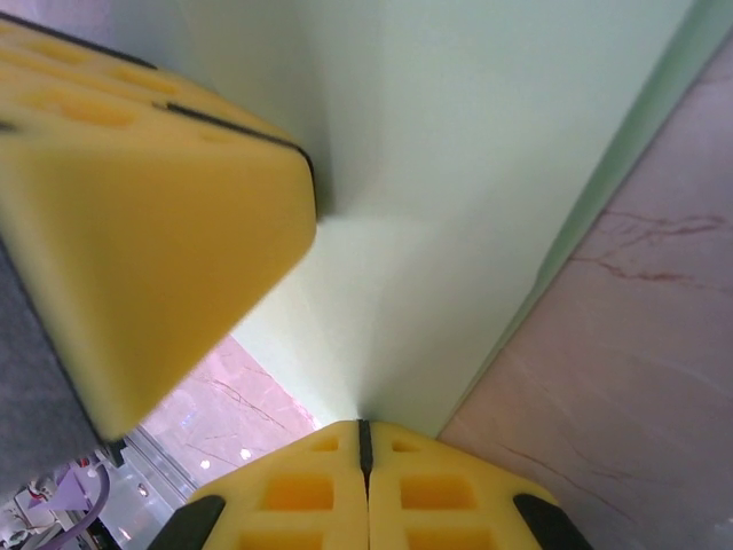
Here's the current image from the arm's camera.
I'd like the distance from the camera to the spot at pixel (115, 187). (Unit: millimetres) 41 millimetres
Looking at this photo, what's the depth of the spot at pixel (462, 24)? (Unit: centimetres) 4.8 centimetres
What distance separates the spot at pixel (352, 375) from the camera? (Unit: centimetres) 9.0 centimetres
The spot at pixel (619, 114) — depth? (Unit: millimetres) 42 millimetres
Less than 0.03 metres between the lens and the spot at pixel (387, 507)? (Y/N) N
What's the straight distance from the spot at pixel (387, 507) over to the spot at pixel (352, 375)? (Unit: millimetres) 32 millimetres
